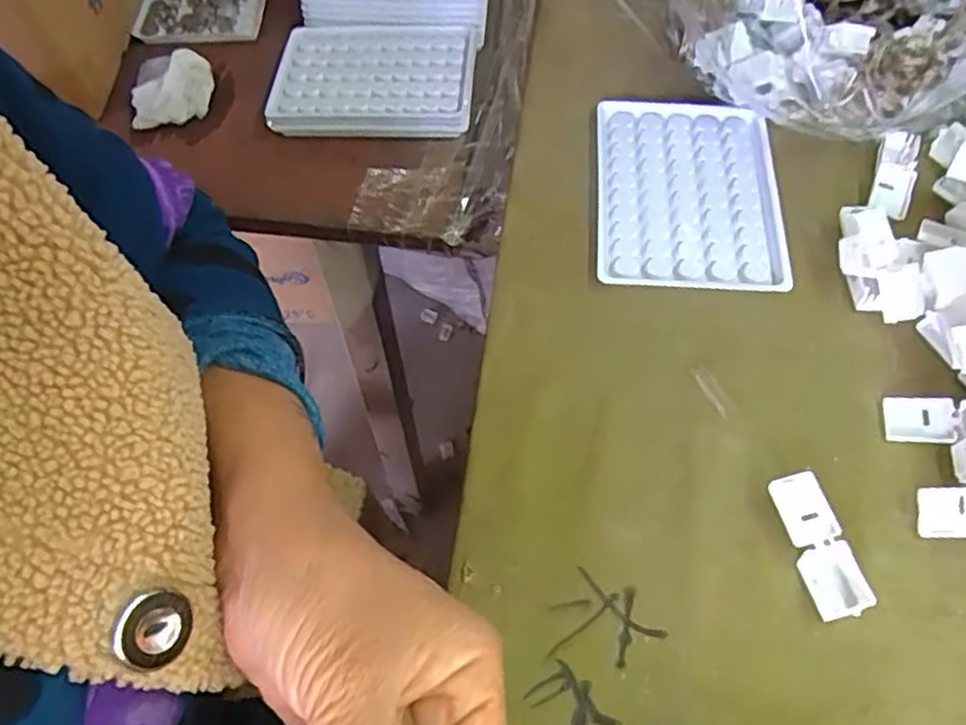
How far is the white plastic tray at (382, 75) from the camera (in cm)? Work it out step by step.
Opposite edges: (270, 88), (472, 87)
Real span ~ 13.5 cm
Apparent span = sqrt((472 - 270)**2 + (88 - 87)**2) = 202 px
Focal length ~ 740 px
Distance = focal length * real span / apparent span = 740 * 13.5 / 202 = 49.5 cm
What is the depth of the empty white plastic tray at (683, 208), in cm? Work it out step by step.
Opposite edges: (596, 198), (780, 198)
Real span ~ 9.7 cm
Apparent span = 780 - 596 = 184 px
Distance = focal length * real span / apparent span = 740 * 9.7 / 184 = 39.0 cm
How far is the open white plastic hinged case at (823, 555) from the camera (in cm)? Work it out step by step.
Opposite edges: (782, 476), (852, 617)
Real span ~ 6.2 cm
Apparent span = sqrt((852 - 782)**2 + (617 - 476)**2) = 157 px
Distance = focal length * real span / apparent span = 740 * 6.2 / 157 = 29.2 cm
